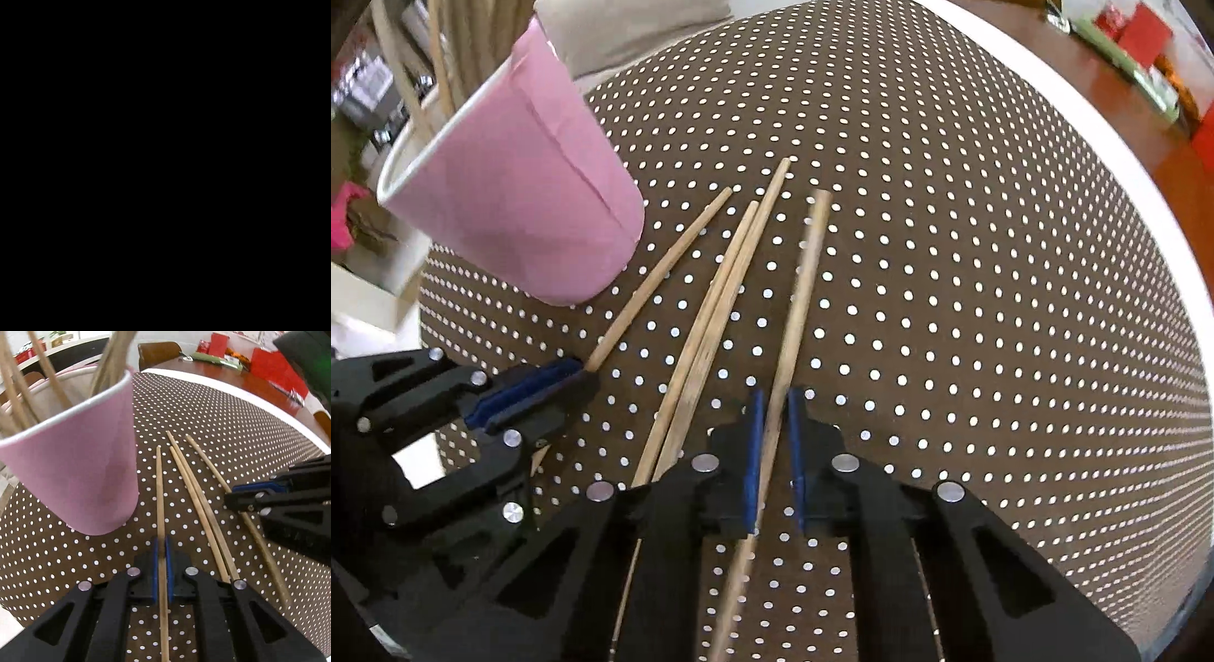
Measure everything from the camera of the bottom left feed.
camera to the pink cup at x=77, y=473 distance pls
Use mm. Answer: 59mm.
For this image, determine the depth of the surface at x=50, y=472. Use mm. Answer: 50mm.
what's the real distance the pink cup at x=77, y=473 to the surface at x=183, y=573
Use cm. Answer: 7cm.
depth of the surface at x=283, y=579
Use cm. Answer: 11cm.
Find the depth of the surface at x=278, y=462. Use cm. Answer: 20cm.
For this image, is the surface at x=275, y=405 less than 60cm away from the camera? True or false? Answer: True.
